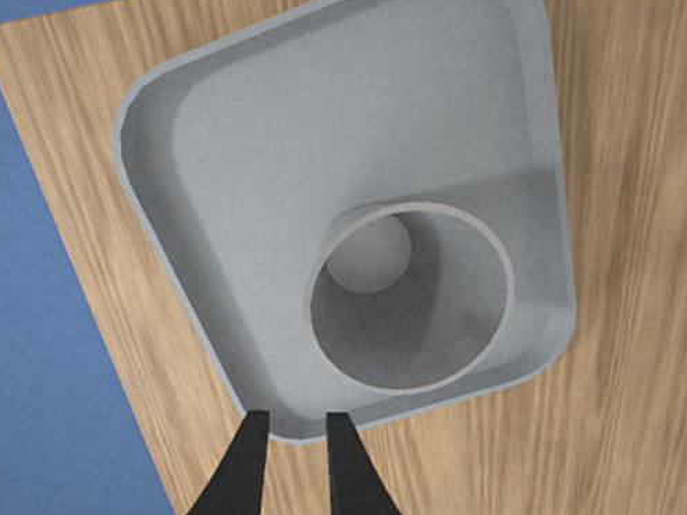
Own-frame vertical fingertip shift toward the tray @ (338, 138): up
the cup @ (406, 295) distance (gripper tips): 122 mm
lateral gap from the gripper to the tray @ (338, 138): right: 22 mm
